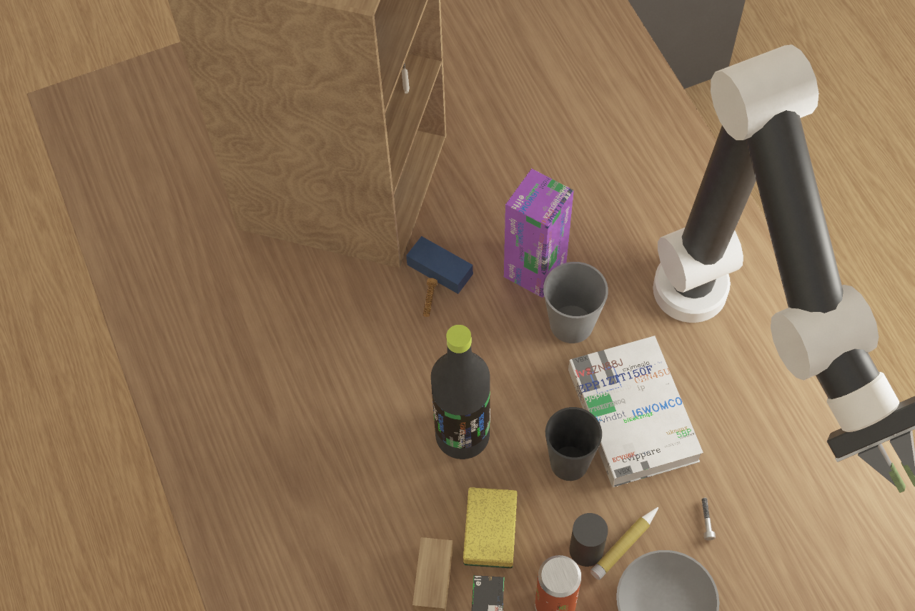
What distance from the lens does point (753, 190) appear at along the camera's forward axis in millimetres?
2913

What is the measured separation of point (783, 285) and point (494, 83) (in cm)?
78.5

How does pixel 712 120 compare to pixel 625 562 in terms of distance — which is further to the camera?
pixel 712 120

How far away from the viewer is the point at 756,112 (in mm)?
1512

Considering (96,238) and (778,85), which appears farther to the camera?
(96,238)

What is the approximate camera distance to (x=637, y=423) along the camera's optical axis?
1889mm

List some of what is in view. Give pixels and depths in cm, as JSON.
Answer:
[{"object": "marker", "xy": [622, 545], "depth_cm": 182.4}, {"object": "block", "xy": [432, 574], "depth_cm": 179.4}]

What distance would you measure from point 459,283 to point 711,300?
0.364 metres

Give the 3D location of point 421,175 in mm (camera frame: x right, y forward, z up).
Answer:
(-56, 2121, 200)

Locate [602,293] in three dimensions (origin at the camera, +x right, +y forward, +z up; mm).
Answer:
(203, 1931, 17)

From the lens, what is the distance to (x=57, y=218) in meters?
2.912

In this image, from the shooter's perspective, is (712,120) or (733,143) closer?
(733,143)

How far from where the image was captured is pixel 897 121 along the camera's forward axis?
299.0 cm

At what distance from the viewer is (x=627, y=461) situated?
186.3cm

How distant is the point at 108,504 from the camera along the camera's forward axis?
8.549 ft

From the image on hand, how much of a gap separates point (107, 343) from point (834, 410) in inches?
64.98

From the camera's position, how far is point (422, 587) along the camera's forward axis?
1787 mm

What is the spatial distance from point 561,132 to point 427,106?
221 mm
